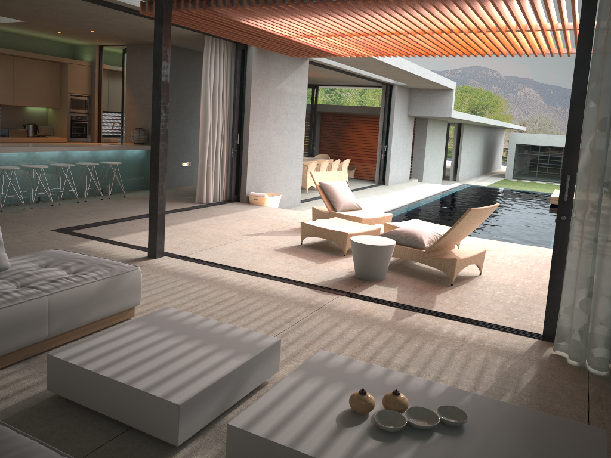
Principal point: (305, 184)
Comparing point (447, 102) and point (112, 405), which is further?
point (447, 102)

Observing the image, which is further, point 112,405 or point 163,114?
point 163,114

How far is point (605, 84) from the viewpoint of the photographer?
136 inches

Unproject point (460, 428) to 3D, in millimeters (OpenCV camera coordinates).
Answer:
(679, 1070, 2313)

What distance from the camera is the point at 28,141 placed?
34.2ft

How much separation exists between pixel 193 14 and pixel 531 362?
5173 millimetres

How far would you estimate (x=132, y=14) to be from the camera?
25.2 ft

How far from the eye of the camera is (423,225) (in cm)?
723

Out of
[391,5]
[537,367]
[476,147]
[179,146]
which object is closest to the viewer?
[537,367]

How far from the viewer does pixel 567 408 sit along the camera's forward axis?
9.94 ft

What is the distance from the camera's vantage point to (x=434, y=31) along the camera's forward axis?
6.49 m

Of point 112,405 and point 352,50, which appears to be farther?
point 352,50

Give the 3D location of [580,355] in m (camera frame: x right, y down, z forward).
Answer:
(1.89, 1.17, 3.62)

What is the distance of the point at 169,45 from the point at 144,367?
146 inches

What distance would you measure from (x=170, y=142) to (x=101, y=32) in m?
2.53

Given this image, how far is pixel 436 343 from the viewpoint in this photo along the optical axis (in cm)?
385

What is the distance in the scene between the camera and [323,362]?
2873mm

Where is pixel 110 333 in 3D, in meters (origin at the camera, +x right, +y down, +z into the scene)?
(-1.14, 0.87, 3.07)

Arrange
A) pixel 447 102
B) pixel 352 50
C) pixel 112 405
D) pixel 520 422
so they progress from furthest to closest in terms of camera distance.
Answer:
pixel 447 102 → pixel 352 50 → pixel 112 405 → pixel 520 422

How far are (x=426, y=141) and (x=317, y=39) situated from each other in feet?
45.5

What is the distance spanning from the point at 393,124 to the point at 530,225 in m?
6.63

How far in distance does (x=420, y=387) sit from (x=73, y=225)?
224 inches

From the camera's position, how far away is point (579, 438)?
2.29 metres
